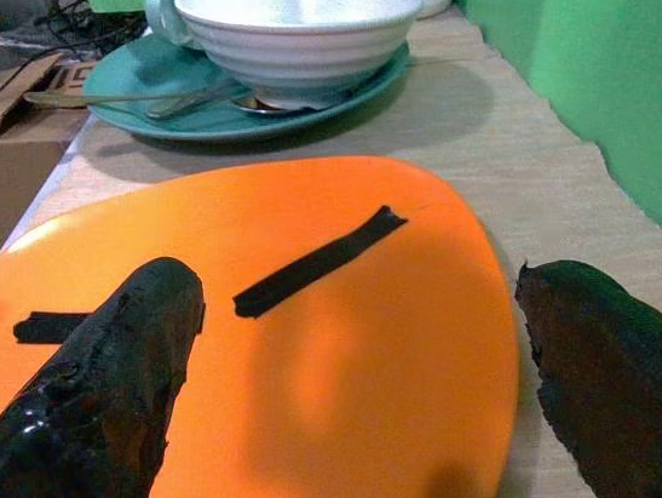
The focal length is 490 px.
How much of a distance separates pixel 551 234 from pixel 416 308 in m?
0.081

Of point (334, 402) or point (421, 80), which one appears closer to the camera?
point (334, 402)

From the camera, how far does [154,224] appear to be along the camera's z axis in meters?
0.247

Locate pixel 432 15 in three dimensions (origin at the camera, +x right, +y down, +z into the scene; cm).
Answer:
(9.8, -22.5, 46.5)

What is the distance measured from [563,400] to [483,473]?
6.9cm

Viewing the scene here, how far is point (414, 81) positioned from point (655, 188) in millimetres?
186

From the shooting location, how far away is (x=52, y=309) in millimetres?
210

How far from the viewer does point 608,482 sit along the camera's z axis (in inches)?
2.94

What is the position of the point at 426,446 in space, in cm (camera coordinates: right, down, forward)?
(2.9, 6.1, 15.2)

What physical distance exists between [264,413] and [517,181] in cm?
17.6

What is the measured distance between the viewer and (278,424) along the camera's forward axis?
0.165m

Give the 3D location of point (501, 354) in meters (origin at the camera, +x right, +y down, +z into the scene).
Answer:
(0.059, 0.036, 0.169)

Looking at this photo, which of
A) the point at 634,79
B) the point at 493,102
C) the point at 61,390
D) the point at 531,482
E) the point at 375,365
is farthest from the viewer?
the point at 493,102

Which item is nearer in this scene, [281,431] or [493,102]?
[281,431]

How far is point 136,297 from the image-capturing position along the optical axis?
0.081 metres

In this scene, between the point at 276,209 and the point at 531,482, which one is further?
the point at 276,209

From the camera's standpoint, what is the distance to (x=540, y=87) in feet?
1.058

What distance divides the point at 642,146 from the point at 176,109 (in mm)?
279

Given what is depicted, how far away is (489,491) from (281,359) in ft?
0.271

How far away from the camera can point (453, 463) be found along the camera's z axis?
0.480 ft

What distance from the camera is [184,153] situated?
1.008 ft

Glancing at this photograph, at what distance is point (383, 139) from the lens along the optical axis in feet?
0.984

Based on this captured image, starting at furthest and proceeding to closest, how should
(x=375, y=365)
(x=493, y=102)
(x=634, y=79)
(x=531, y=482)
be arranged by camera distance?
1. (x=493, y=102)
2. (x=634, y=79)
3. (x=375, y=365)
4. (x=531, y=482)
